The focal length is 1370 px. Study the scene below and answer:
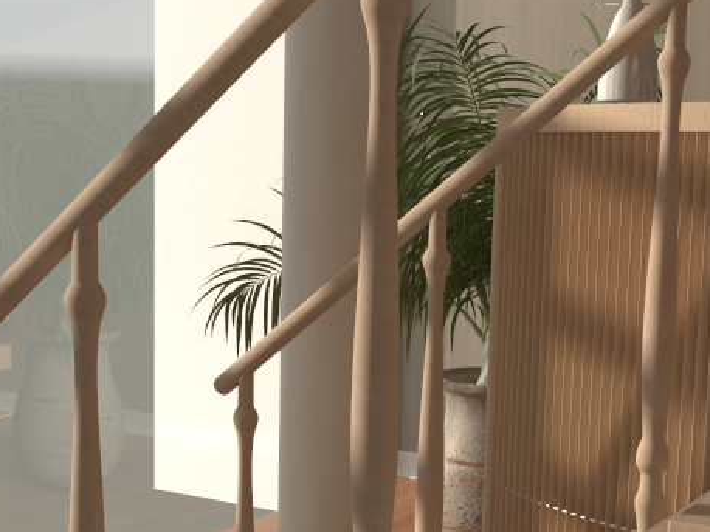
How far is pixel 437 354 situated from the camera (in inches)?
98.0

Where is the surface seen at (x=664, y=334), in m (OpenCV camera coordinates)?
(0.51, 0.11, 2.26)

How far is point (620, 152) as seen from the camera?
2.53 metres

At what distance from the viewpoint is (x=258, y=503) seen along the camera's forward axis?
228 inches

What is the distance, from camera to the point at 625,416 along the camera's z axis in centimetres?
253

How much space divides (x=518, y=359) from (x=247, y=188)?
117 inches

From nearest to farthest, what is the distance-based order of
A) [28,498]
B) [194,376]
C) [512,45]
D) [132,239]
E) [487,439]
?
[487,439] < [28,498] < [132,239] < [194,376] < [512,45]

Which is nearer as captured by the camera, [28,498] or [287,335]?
[287,335]

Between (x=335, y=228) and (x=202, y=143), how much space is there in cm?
253

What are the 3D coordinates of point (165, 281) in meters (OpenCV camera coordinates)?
(-0.72, 0.06, 5.18)

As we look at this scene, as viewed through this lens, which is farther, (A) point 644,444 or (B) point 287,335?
(B) point 287,335

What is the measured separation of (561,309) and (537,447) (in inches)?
11.3

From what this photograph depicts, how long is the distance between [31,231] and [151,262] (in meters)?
0.63

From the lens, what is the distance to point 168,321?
521 centimetres

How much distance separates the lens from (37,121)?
15.0ft

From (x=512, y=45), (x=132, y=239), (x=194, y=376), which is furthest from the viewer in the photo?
(x=512, y=45)

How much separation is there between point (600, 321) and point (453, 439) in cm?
258

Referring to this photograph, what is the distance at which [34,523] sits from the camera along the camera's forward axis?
4646 mm

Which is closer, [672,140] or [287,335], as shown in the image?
[672,140]

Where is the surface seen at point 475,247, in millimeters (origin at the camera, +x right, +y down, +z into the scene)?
(428, -64, 4930)

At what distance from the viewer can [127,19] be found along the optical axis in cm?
493

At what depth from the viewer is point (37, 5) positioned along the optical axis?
179 inches

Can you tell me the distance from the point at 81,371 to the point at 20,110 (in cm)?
298
